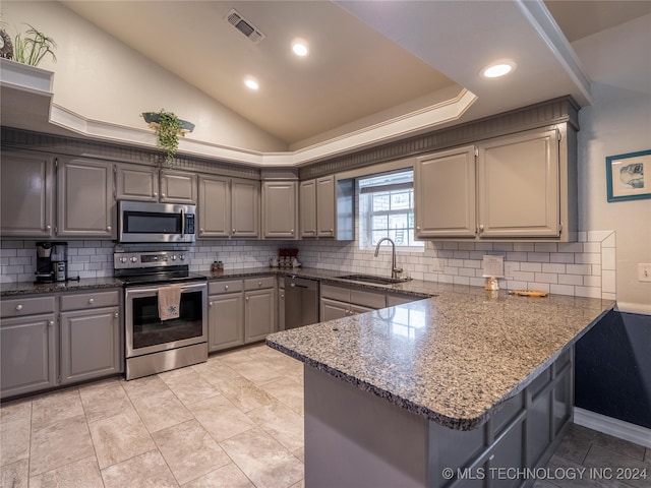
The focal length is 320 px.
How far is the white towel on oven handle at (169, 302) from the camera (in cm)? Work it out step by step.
Edges: (169, 285), (169, 319)
Actual size: about 34.1 cm
Size in pixels = 319 - 285 = 34 px
Depth = focal length * actual size / size in pixels = 320 * 34.1 / 34 = 320.9 cm
